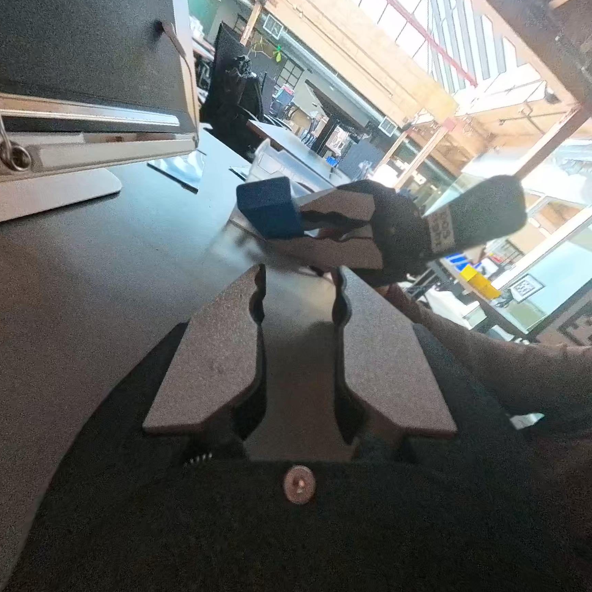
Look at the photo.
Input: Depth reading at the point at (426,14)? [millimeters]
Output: 4606 millimetres
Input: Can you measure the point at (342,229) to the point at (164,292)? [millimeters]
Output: 166 millimetres
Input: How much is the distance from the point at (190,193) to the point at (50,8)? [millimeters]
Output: 265 millimetres
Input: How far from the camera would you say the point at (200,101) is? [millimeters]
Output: 3737 millimetres
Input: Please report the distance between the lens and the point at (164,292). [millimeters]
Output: 239 millimetres
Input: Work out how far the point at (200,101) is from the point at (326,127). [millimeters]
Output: 2203 millimetres
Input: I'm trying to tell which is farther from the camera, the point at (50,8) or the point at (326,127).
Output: the point at (326,127)
